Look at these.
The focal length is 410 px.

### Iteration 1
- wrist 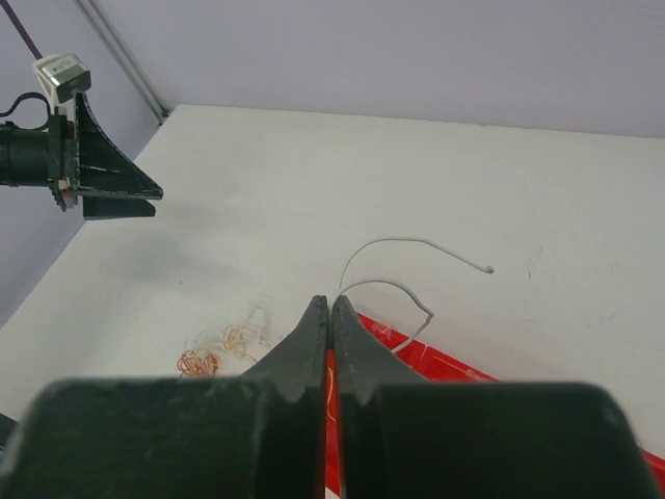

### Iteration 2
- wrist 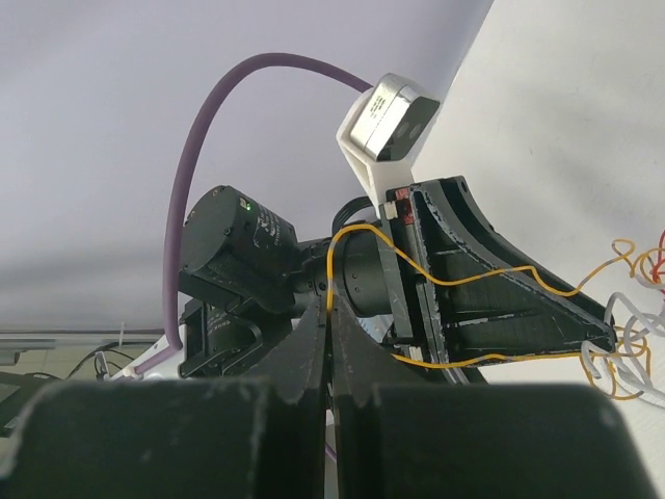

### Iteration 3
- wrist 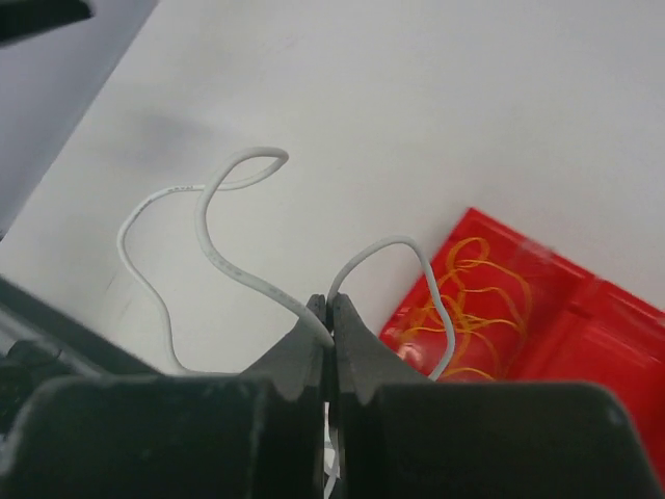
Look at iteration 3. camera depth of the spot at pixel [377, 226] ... 46.3 centimetres
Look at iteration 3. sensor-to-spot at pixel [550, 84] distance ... 47.5 centimetres
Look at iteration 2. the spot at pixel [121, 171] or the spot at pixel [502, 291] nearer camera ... the spot at pixel [502, 291]
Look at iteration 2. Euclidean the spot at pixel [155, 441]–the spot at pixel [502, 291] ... 20.3 centimetres
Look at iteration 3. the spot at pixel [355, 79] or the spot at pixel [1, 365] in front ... the spot at pixel [1, 365]
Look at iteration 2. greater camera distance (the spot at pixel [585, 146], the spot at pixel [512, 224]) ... the spot at pixel [512, 224]
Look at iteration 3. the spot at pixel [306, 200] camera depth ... 49.3 centimetres
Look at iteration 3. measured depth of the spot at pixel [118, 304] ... 50.2 centimetres
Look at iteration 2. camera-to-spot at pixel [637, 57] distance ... 33.1 centimetres
